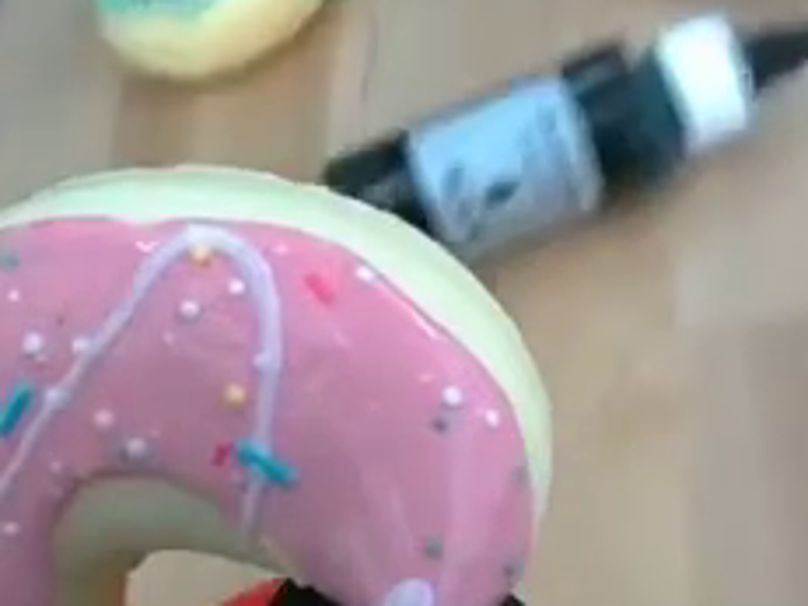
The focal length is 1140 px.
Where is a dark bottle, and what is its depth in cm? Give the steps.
Location: (515, 166)
Endpoints: (563, 63), (620, 196)
Apparent span = √((620 − 563)² + (196 − 63)²) = 145 px
Actual span ≈ 3.2 cm
Distance from the camera = focal length × actual span / apparent span = 1140 × 3.2 / 145 = 25.2 cm
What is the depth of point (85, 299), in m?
0.09
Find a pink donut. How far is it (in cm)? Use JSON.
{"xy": [187, 366], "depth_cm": 8.9}
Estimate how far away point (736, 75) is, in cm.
25.0
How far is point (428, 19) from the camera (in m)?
0.33
